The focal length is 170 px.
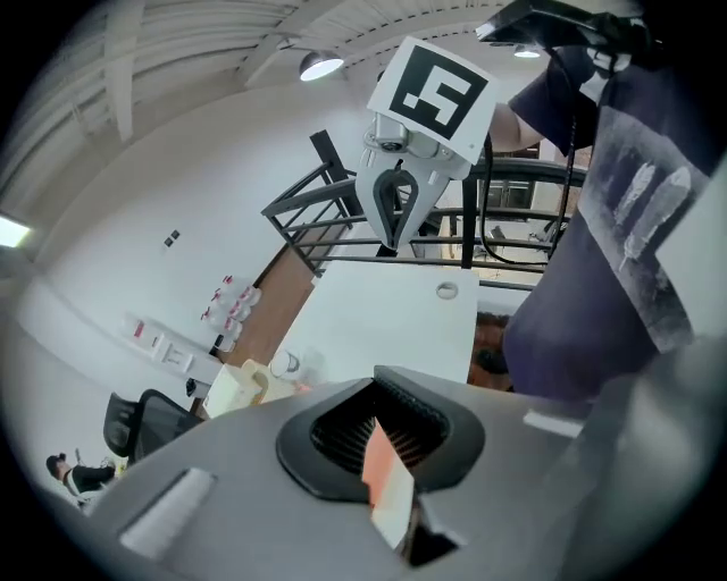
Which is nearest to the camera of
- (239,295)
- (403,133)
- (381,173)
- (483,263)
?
(403,133)

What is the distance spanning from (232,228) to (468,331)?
9.412 feet

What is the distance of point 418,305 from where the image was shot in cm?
51.8

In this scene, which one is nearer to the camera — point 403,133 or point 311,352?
point 403,133

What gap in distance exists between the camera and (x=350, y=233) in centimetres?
231.4

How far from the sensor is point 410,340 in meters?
0.462

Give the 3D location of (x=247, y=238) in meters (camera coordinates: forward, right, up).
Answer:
(2.219, -1.787, 0.740)

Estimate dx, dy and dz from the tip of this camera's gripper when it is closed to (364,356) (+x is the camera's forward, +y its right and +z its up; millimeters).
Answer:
(370, -15, -148)

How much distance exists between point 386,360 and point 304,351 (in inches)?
11.39

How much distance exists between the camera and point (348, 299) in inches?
24.93

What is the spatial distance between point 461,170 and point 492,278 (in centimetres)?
129.5

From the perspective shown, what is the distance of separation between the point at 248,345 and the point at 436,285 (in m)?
2.320

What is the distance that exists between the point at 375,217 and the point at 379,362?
39.2 centimetres

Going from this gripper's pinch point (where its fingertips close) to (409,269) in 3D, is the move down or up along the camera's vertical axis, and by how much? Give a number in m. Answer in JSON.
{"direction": "up", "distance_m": 0.122}

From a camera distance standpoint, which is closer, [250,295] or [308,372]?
[308,372]

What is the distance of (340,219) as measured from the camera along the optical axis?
1.118 metres

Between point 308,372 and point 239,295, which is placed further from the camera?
point 239,295

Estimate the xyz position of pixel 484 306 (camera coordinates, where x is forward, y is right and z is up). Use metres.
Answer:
(1.146, 0.893, -0.143)

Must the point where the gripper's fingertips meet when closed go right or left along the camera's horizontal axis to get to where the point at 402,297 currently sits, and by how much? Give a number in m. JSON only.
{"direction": "right", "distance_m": 0.112}

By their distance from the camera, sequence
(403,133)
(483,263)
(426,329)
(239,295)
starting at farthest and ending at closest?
(239,295)
(483,263)
(426,329)
(403,133)

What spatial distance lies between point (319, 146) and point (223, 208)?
1546 millimetres

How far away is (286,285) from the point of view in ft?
7.477

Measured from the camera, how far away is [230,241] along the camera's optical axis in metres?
2.017

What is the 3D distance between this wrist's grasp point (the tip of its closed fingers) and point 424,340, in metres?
0.382

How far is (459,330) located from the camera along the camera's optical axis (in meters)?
0.428

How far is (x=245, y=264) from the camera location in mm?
2273

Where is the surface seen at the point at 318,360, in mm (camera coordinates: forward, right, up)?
(518, -154, -234)
